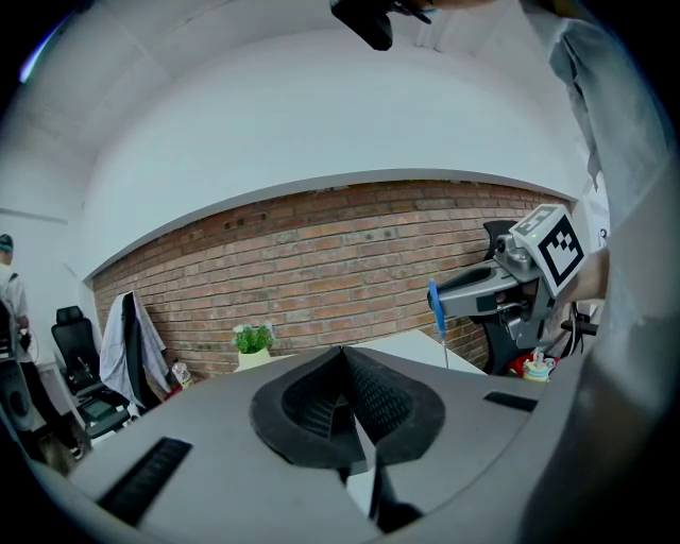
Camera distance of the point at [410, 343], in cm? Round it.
About 58cm

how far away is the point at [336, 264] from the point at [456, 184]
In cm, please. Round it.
About 79cm

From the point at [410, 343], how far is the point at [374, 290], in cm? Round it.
About 27cm

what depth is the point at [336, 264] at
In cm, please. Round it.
About 69cm

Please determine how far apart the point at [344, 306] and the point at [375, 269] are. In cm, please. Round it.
About 21cm

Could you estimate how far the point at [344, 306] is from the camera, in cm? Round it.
About 69cm

